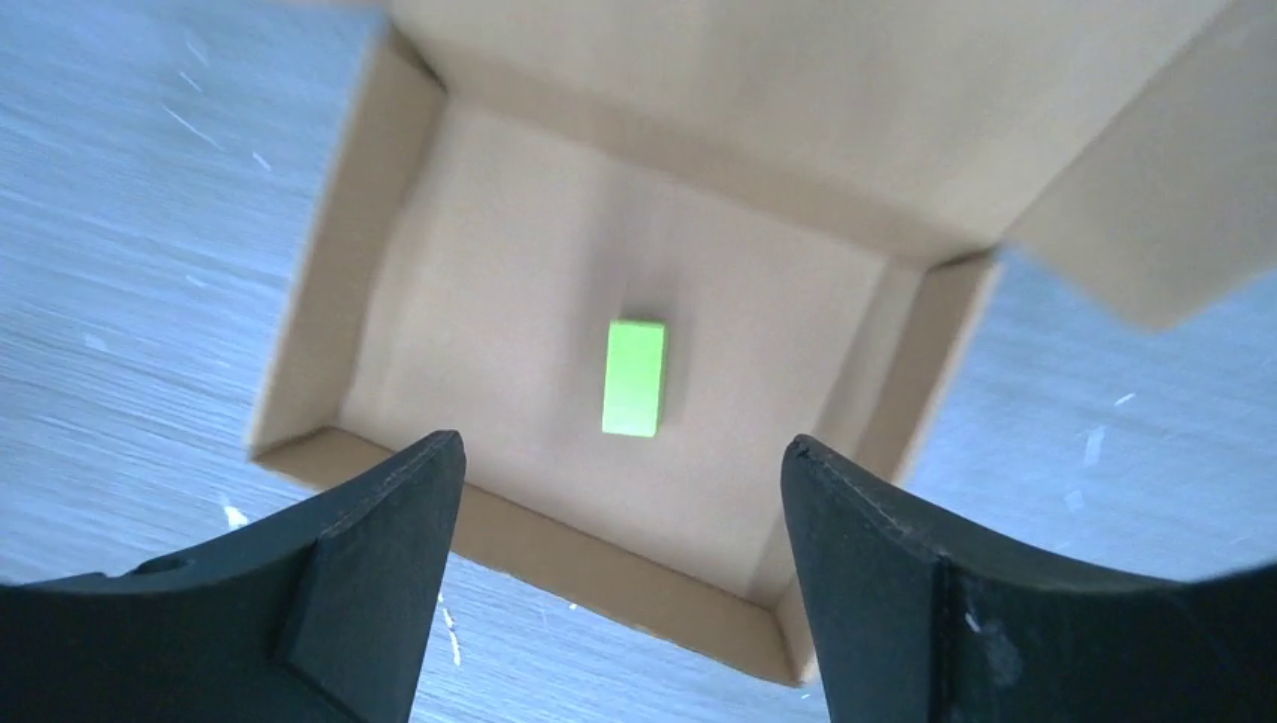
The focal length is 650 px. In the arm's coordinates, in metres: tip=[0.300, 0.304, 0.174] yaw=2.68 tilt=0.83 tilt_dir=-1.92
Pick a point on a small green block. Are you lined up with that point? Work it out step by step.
Small green block: at (636, 338)
Going straight down, the gripper lands at: (660, 394)
Gap right in the image ~ -0.011 m
Gap up in the image ~ 0.025 m
Image right, in the arm's axes = (cos(yaw), sin(yaw)) = (cos(2.68), sin(2.68)) = (-0.895, 0.445)
Image up, in the arm's axes = (-sin(yaw), cos(yaw)) = (-0.445, -0.895)
Move = gap right * image right + gap up * image up = -0.011 * (-0.895, 0.445) + 0.025 * (-0.445, -0.895) = (-0.001, -0.027) m
Target = tip + move = (0.300, 0.304) + (-0.001, -0.027) = (0.299, 0.277) m
Distance to move = sqrt((-0.001)**2 + (-0.027)**2) = 0.027 m
Lined up (within 0.02 m)? 0.027 >= 0.02, so no
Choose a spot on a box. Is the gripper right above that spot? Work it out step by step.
Box: at (734, 172)
Going straight down, the gripper lands at: (660, 394)
Gap right in the image ~ 0.031 m
Gap up in the image ~ 0.096 m
Image right, in the arm's axes = (cos(yaw), sin(yaw)) = (cos(2.68), sin(2.68)) = (-0.895, 0.445)
Image up, in the arm's axes = (-sin(yaw), cos(yaw)) = (-0.445, -0.895)
Move = gap right * image right + gap up * image up = 0.031 * (-0.895, 0.445) + 0.096 * (-0.445, -0.895) = (-0.070, -0.072) m
Target = tip + move = (0.300, 0.304) + (-0.070, -0.072) = (0.230, 0.232) m
Distance to move = sqrt((-0.070)**2 + (-0.072)**2) = 0.100 m
Lined up (within 0.02 m)? 0.100 >= 0.02, so no
